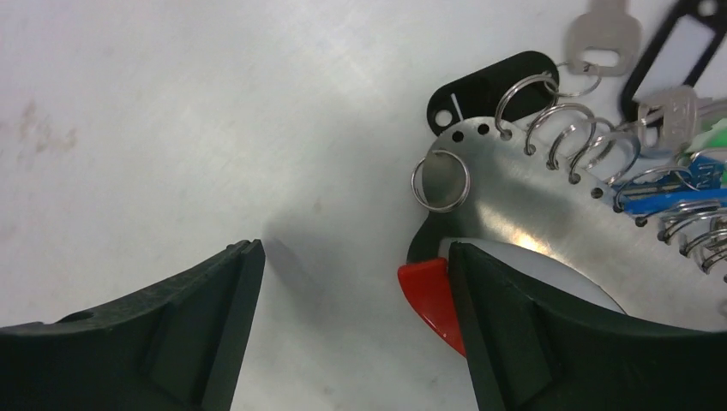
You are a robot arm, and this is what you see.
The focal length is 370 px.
<question>If a conveyor moved the blue-headed key at [675, 199] sideways until it reached the gripper, would it carry the blue-headed key at [675, 199] right or left in the camera image?</question>
<answer>left</answer>
<question>If the black tag at [490, 82] is pushed straight away from the silvery key at [604, 34], which way does the black tag at [490, 82] slide in the image, right or left?</question>
<answer>left</answer>
<question>In the camera view, is neither 'the gripper is left of the silvery key at [604, 34]' nor 'the silvery key at [604, 34] is right of the gripper' false?</question>
<answer>yes</answer>
<question>Quick one: tapping the blue-headed key at [675, 199] to move it nearer the black tag at [490, 82]. right or left side, as seen in the image?</question>
<answer>right</answer>
